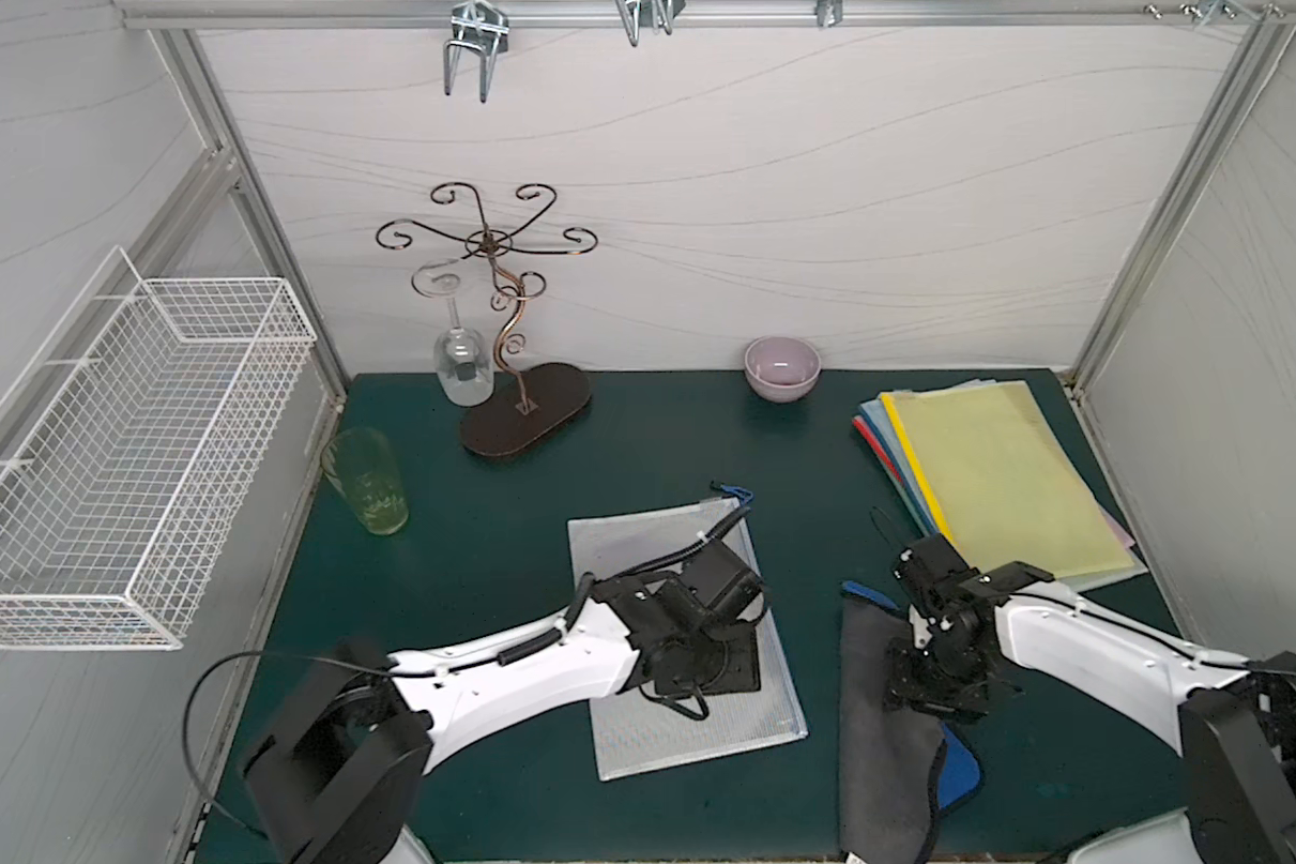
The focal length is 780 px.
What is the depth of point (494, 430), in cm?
113.8
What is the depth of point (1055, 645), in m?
0.59
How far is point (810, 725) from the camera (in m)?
0.88
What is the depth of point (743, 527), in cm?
105.5
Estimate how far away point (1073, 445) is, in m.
1.17
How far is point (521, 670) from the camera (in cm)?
51.5
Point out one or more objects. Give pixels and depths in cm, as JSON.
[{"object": "lilac ceramic bowl", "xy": [778, 370], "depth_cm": 121.4}, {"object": "green plastic cup", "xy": [362, 467], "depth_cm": 100.9}, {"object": "dark oval stand base", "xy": [529, 410], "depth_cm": 118.5}, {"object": "hanging wine glass", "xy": [461, 375], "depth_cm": 99.5}]
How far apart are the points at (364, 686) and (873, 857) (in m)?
0.57
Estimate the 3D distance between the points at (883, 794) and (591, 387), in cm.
69.4
